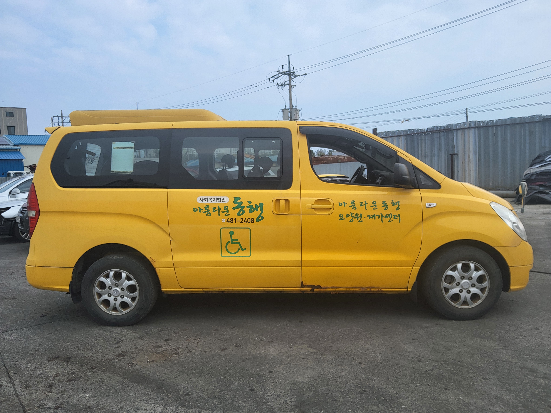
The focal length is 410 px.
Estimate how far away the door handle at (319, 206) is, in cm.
371.0
